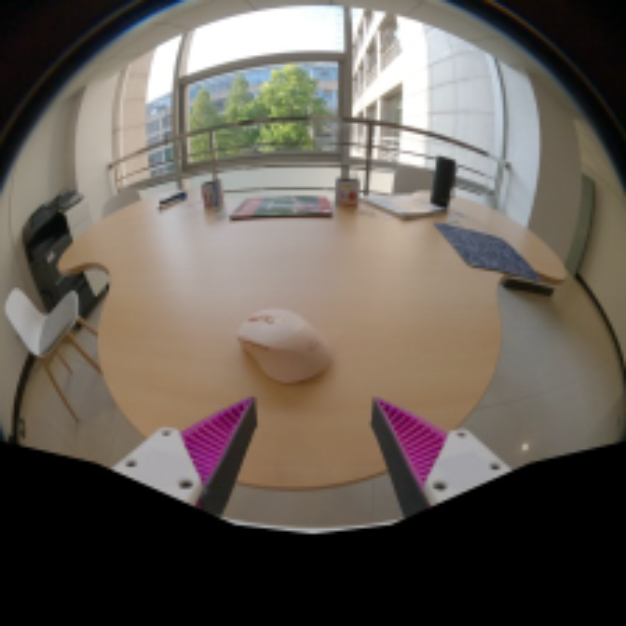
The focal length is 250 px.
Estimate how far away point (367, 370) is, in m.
0.254
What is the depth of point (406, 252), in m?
0.465
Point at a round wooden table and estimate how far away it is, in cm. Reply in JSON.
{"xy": [169, 294], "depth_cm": 35.2}
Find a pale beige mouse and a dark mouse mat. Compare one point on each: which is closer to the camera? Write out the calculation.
Pale beige mouse: pixel (283, 345), depth ≈ 23.1 cm
Dark mouse mat: pixel (487, 250), depth ≈ 51.7 cm
Compare the depths: 23.1 < 51.7
Answer: pale beige mouse
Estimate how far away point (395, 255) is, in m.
0.452
